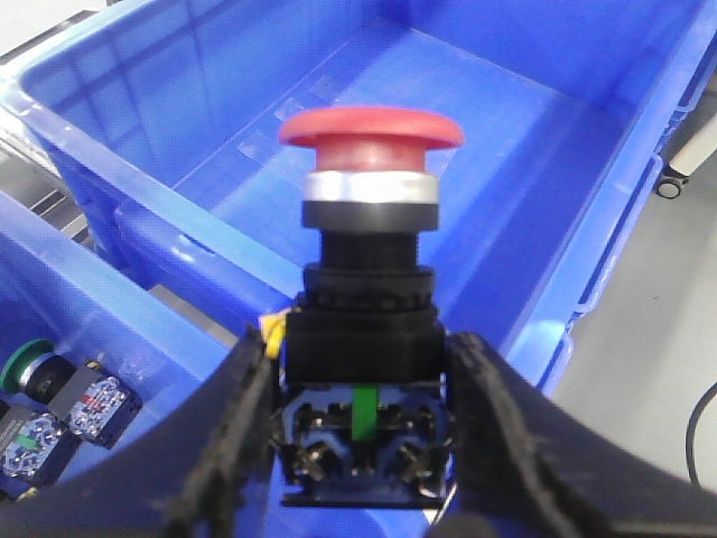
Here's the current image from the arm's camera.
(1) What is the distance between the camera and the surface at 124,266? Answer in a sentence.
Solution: From where the picture was taken, the surface at 124,266 is about 377 mm away.
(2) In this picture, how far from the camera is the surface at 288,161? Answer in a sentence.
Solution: The surface at 288,161 appears at a camera distance of 487 mm.
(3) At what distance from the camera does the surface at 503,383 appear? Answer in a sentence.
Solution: From the lens, the surface at 503,383 is about 88 mm away.
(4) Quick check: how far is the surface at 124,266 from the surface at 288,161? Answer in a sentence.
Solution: The direct distance between the surface at 124,266 and the surface at 288,161 works out to 171 mm.
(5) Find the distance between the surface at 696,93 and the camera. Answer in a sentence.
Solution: In this image, the depth of the surface at 696,93 is roughly 451 mm.
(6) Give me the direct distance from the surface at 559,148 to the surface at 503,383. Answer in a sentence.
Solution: The segment joining the surface at 559,148 and the surface at 503,383 has a length of 475 mm.
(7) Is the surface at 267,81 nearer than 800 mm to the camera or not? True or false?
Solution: true
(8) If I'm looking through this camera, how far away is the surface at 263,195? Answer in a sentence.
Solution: Looking through the camera, the surface at 263,195 is about 463 mm away.
